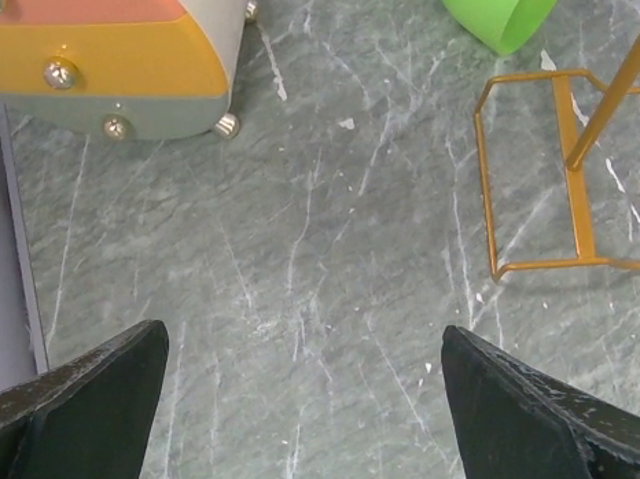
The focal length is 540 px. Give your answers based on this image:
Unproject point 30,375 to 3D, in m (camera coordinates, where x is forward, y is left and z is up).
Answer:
(0.483, 0.268, -0.126)

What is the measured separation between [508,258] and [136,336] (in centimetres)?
35.5

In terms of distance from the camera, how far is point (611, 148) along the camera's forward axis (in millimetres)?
439

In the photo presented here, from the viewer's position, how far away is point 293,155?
48.4cm

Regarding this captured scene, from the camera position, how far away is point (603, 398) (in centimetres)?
38.5

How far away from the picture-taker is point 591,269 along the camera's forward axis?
0.413 metres

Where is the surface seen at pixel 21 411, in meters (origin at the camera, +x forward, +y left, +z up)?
(0.082, 0.047, -0.027)

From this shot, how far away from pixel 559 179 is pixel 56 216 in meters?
0.450

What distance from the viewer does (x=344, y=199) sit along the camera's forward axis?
464mm

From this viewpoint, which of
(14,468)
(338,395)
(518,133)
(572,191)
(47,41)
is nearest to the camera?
(14,468)

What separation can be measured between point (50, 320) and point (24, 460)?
1.478 ft

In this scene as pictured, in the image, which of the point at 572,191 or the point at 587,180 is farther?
the point at 587,180

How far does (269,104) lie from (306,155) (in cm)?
6.5

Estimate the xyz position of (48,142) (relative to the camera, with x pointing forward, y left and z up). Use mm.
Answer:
(535, 272, 98)

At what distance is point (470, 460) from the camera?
124mm

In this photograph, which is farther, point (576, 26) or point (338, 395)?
point (576, 26)

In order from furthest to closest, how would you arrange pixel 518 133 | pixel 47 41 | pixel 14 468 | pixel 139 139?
1. pixel 139 139
2. pixel 518 133
3. pixel 47 41
4. pixel 14 468

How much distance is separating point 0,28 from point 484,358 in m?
0.379

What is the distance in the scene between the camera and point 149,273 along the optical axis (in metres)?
0.473

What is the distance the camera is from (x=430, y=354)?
41.3cm

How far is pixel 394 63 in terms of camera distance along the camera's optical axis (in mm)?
496

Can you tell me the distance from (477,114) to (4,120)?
18.50 inches

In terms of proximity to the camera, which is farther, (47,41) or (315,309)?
(315,309)
